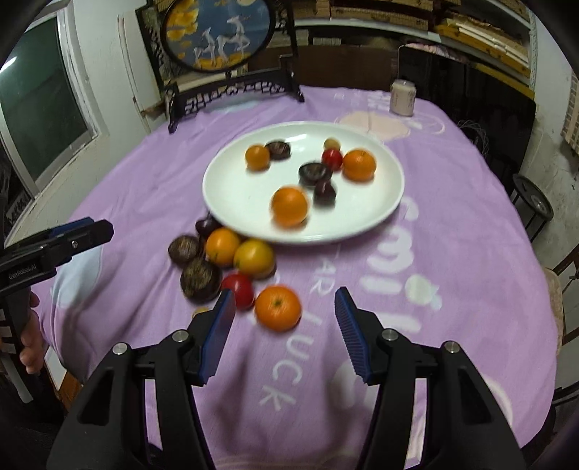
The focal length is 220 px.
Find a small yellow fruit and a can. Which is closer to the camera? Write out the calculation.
Small yellow fruit: at (254, 260), depth ~ 19.3 cm
Can: at (402, 97), depth ~ 41.3 cm
Comparison: 19.3 < 41.3
Closer: small yellow fruit
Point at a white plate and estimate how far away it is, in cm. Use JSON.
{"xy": [238, 195], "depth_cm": 28.5}
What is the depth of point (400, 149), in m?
0.33
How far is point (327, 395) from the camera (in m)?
0.14
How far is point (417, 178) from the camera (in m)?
0.28
